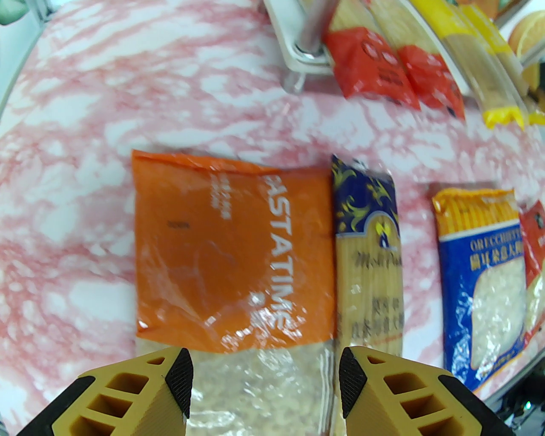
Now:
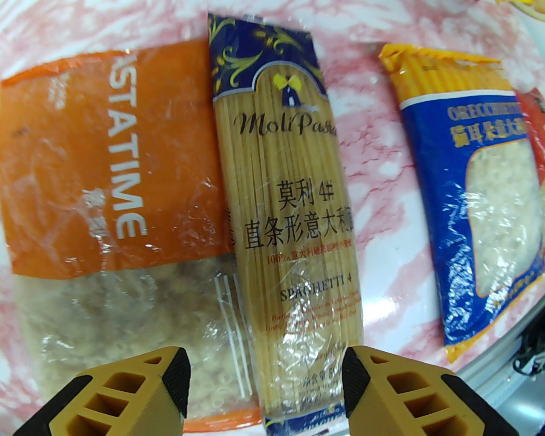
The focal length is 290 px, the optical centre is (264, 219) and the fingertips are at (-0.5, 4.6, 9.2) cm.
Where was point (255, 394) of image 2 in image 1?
[327, 430]
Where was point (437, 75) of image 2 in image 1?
[468, 216]
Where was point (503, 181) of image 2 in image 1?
[499, 289]
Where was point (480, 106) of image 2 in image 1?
[492, 237]
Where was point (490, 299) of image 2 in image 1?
[479, 370]
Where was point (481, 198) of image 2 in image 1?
[482, 303]
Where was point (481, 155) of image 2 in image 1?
[487, 273]
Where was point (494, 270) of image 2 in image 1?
[484, 351]
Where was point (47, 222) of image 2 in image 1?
[209, 309]
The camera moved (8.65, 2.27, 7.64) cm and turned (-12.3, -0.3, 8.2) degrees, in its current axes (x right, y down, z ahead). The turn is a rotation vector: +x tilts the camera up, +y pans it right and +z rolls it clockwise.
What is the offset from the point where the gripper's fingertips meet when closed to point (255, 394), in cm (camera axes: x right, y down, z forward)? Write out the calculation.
In image 1: (327, 430)
Lens distortion: too large to triangulate
Depth ≈ 15.8 cm
Right of the camera ≈ -0.6 cm
Down from the camera ≈ 11.1 cm
From the fingertips = (right, down, depth) - fingertips = (-0.6, 11.1, 15.8) - (-0.5, 4.6, 9.2) = (-0.1, 6.5, 6.6) cm
Would closing now pinch that exact spot? no
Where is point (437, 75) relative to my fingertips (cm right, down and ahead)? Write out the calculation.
In image 1: (468, 216)
Lens distortion: too large to triangulate
Depth ≈ 17.1 cm
Right of the camera ≈ 13.6 cm
Down from the camera ≈ -11.4 cm
From the fingertips = (right, down, depth) - fingertips = (13.6, -11.4, 17.1) - (-0.5, 4.6, 9.2) = (14.1, -16.0, 7.9) cm
Would closing now pinch that exact spot? no
